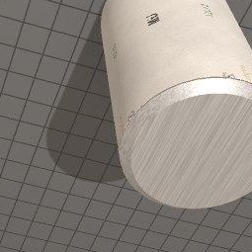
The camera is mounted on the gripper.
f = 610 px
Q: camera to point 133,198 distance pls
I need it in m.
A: about 0.426 m
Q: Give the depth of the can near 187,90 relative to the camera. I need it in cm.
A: about 23.3 cm
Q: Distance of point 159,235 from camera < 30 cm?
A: no
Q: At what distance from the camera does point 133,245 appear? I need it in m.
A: about 0.454 m
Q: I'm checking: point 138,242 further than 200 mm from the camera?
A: yes
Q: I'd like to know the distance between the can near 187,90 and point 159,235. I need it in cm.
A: about 23.6 cm
